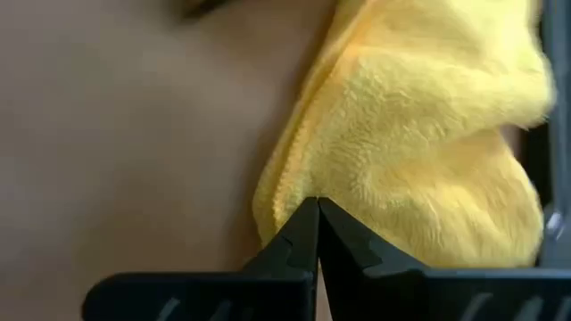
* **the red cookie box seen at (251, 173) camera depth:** Not in view.
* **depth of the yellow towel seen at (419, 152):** 117 millimeters.
